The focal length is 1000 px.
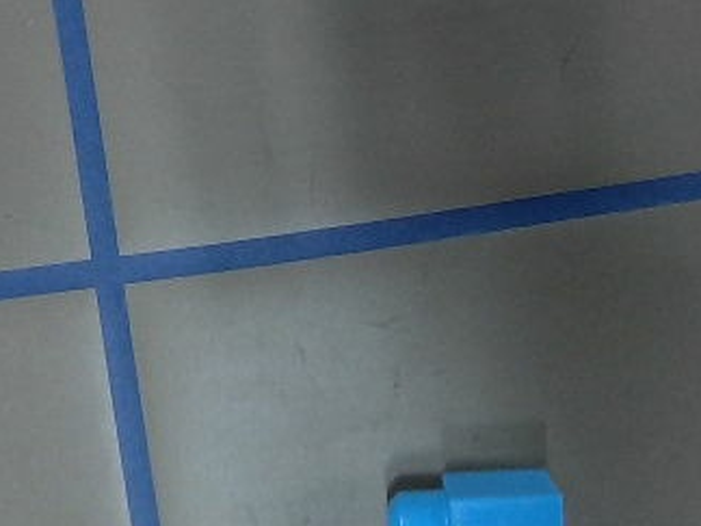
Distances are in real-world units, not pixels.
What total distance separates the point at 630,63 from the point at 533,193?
0.057 m

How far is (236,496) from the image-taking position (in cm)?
35.9

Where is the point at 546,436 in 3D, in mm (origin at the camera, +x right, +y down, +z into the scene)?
(70, 61, 357)

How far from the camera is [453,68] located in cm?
34.7

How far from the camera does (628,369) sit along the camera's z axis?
13.99 inches

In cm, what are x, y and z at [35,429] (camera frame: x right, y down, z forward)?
(-11.0, 5.8, 35.8)

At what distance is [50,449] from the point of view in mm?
358

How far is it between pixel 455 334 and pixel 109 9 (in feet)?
0.542

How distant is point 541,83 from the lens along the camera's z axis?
0.348 m

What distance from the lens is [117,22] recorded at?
0.347 m

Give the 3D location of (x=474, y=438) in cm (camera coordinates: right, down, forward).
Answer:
(4.4, 6.2, 35.8)

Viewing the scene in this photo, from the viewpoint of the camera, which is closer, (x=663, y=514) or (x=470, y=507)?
(x=470, y=507)

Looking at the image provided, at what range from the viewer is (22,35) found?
0.347 metres

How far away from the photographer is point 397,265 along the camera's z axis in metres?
0.353

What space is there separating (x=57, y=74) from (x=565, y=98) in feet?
0.581

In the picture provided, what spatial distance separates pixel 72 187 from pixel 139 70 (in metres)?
0.047

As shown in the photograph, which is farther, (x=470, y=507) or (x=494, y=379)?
(x=494, y=379)

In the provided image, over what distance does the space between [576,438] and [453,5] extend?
0.522ft

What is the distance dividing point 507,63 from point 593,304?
90mm

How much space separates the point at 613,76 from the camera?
13.67 inches
